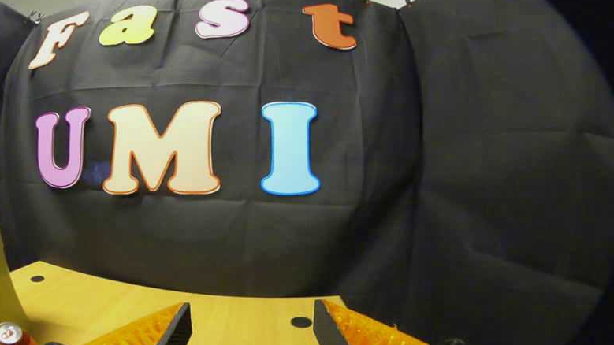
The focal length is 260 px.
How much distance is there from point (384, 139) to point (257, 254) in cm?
52.7

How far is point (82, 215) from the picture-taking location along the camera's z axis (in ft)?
1.85

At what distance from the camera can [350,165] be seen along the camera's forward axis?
0.73 metres

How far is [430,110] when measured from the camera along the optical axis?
774mm

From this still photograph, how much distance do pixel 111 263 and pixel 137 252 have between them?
12.1 centimetres

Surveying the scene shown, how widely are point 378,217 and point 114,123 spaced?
0.86m

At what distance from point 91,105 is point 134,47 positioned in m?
0.27

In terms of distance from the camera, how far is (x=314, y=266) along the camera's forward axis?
0.70m

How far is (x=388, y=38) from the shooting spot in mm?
824

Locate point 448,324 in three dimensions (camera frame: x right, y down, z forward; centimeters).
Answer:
(46.0, 46.9, 56.0)

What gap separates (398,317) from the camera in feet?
2.46

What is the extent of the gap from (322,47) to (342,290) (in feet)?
2.88

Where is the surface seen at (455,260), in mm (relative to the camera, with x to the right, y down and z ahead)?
(441, 251, 613)

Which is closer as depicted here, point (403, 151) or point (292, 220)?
point (292, 220)

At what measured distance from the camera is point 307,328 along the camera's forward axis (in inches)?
20.40

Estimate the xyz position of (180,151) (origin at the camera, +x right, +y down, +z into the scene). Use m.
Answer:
(-0.332, -0.074, 0.638)

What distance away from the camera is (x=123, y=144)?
608 mm

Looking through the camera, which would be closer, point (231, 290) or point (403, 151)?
point (231, 290)

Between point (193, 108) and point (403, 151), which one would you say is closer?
point (193, 108)

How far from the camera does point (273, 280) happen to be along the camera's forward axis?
67.8 cm

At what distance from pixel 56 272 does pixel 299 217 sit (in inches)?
33.91
